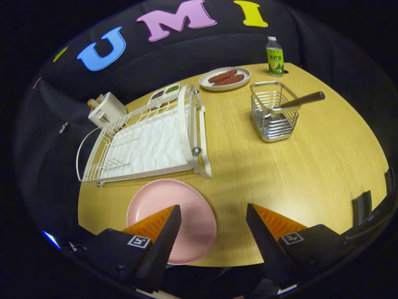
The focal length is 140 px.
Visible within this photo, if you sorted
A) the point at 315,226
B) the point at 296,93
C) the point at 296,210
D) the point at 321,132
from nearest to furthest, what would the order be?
the point at 315,226 → the point at 296,210 → the point at 321,132 → the point at 296,93

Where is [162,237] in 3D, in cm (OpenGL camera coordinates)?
(-3.0, -7.5, -7.9)

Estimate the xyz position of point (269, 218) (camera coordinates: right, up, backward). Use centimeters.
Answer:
(6.1, -7.0, -9.4)

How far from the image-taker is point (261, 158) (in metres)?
0.24

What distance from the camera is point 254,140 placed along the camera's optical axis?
0.878 feet

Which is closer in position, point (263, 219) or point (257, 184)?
point (263, 219)

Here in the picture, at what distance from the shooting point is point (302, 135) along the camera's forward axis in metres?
0.23

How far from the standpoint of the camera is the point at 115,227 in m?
0.26

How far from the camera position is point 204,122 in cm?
35.3

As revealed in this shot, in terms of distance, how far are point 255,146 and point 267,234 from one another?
0.21 metres

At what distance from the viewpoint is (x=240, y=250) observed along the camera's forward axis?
0.487 feet

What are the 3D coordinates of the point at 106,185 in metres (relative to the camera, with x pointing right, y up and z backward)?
(-0.311, -0.127, -0.358)

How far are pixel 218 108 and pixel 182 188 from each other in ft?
0.88

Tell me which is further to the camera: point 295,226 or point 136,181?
point 136,181

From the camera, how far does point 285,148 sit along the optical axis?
0.23 metres

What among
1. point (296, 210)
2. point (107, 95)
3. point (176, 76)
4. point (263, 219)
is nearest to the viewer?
point (263, 219)

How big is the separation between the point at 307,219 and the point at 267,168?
5.34 inches

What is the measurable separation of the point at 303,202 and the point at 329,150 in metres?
0.14

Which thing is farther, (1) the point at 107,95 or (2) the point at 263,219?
(1) the point at 107,95

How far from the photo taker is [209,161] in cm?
27.4

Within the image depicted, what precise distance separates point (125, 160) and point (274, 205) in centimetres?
40.2

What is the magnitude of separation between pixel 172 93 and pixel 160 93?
3.15 inches

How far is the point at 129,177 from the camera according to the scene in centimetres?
27.4
